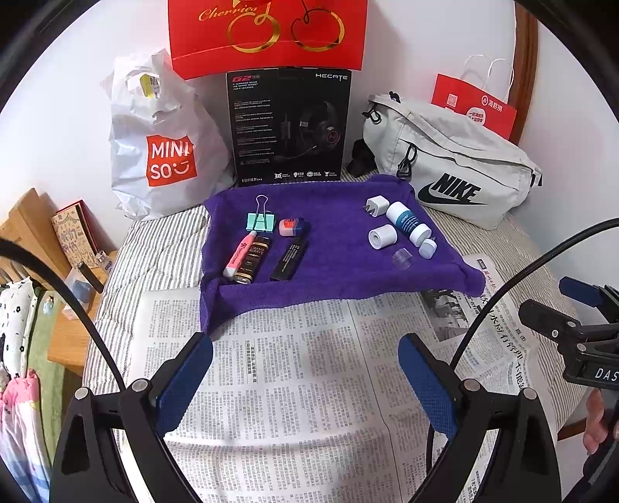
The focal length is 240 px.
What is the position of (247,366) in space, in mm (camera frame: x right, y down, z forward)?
(-61, 101, 226)

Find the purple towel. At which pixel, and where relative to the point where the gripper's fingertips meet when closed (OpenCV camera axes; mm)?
(333, 267), offset (36, -36, 177)

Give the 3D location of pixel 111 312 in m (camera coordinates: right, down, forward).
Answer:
(-0.283, 0.064, 0.254)

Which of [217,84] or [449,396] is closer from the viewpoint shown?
[449,396]

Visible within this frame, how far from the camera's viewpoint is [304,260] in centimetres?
31.5

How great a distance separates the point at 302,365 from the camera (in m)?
0.229

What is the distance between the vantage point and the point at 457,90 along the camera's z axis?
320 mm

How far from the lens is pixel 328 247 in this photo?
13.05 inches

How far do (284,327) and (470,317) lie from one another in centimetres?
24.7

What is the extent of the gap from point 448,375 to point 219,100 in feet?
1.608

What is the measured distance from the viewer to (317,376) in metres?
0.221

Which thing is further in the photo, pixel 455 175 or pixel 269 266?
pixel 455 175

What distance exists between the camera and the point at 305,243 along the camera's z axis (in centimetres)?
32.3

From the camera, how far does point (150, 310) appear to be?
254 mm

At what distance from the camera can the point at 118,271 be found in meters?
0.299

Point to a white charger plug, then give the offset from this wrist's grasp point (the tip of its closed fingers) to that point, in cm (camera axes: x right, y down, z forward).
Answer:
[377,206], offset (11.7, -13.5, 23.4)

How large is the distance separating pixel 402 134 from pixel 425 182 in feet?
0.315

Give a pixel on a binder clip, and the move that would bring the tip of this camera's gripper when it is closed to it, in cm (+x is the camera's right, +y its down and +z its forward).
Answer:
(261, 219), offset (-6.6, -10.7, 21.6)

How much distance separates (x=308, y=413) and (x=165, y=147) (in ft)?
1.299

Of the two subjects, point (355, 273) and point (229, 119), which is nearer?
point (355, 273)
